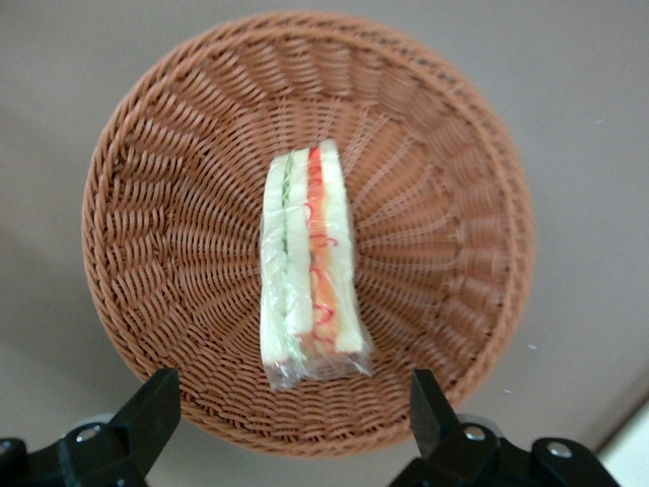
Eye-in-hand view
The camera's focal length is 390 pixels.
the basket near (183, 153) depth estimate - 28 centimeters
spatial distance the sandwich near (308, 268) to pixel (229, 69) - 14 centimeters
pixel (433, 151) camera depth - 27 centimeters
